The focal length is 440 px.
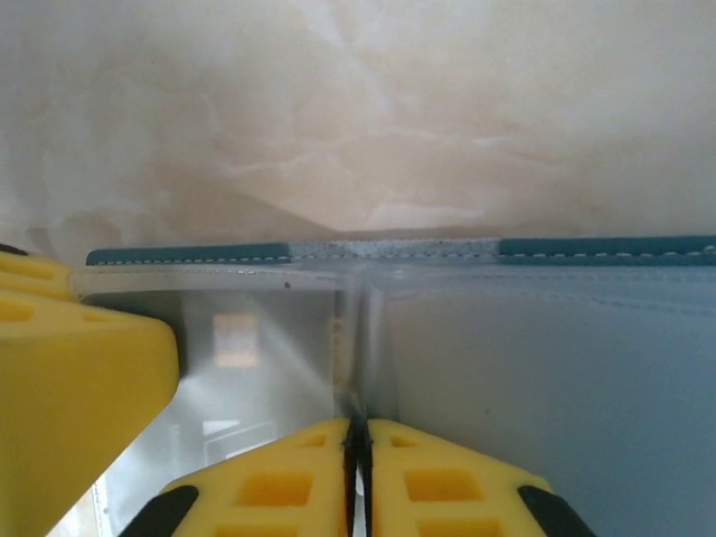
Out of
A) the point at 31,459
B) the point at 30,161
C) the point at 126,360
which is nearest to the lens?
the point at 31,459

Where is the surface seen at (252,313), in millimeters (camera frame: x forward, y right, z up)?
(97, -23, -9)

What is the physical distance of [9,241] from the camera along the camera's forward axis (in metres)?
0.134

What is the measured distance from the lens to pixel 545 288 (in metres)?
0.074

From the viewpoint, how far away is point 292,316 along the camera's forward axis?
9.3 cm

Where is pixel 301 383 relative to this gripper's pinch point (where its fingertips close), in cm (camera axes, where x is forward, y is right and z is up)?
(0.2, -1.3, 1.1)

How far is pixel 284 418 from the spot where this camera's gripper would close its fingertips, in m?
0.018

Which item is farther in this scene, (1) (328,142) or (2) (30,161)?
(2) (30,161)

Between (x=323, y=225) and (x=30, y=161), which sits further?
(x=30, y=161)

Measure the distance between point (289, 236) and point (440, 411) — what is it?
0.047 m

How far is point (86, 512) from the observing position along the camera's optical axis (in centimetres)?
14.2

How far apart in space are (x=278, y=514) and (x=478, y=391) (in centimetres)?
4.2

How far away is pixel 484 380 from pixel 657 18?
6.3cm

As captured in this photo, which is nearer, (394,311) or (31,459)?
(31,459)

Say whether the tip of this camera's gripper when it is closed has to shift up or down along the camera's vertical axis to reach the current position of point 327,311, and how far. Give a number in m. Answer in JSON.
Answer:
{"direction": "up", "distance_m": 0.027}

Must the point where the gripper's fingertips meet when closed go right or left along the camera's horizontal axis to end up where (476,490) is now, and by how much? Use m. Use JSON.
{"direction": "right", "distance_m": 0.017}

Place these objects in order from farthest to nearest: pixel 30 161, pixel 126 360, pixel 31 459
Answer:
pixel 30 161, pixel 126 360, pixel 31 459

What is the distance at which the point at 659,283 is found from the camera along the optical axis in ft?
0.223

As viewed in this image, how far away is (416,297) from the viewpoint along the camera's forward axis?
3.26 inches

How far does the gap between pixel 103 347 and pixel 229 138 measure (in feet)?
0.162

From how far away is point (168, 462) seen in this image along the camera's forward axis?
0.379 ft

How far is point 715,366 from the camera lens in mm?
66

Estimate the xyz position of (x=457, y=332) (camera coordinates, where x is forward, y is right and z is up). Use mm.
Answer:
(81, 18, -11)

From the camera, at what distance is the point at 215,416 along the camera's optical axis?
106mm

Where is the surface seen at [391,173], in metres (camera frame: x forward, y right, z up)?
(0.083, 0.006, 0.019)

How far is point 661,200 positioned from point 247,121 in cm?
7.8

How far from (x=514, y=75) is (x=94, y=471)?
9.8cm
